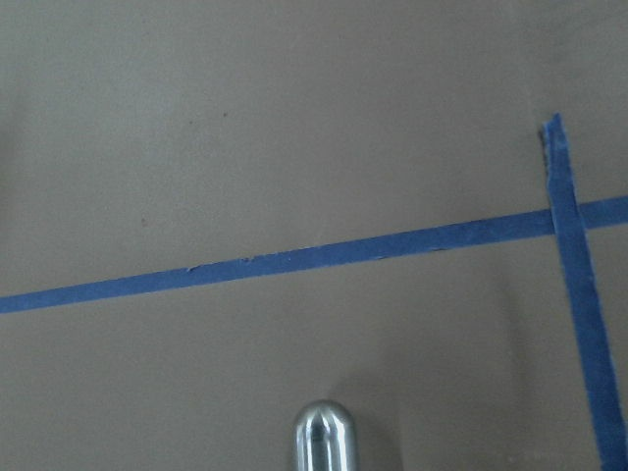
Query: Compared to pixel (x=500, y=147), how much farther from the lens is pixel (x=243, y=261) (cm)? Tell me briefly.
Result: About 3.4 cm further away.
